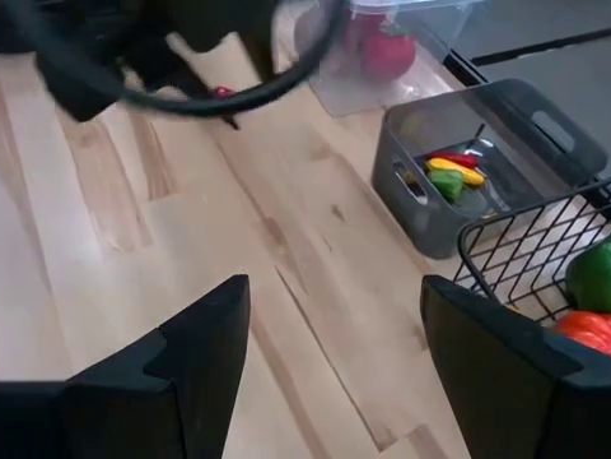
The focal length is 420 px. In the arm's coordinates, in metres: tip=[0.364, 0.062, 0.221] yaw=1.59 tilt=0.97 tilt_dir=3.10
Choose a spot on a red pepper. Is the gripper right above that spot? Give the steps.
Red pepper: pixel (598, 330)
Going straight down, the gripper lands at: (295, 435)
Gap right in the picture ≈ 0.225 m
Gap up in the picture ≈ 0.066 m
Picture right, in the arm's axes = (cos(yaw), sin(yaw)) = (cos(1.59), sin(1.59)) = (-0.019, 1.000)
Picture up, in the arm's axes = (-sin(yaw), cos(yaw)) = (-1.000, -0.019)
Move = gap right * picture right + gap up * picture up = 0.225 * (-0.019, 1.000) + 0.066 * (-1.000, -0.019) = (-0.070, 0.224) m
Goal = tip + move = (0.364, 0.062) + (-0.070, 0.224) = (0.294, 0.286) m
Distance to move = sqrt((-0.070)^2 + 0.224^2) = 0.235 m
Lined up (within 0.02 m)? 0.235 >= 0.02, so no
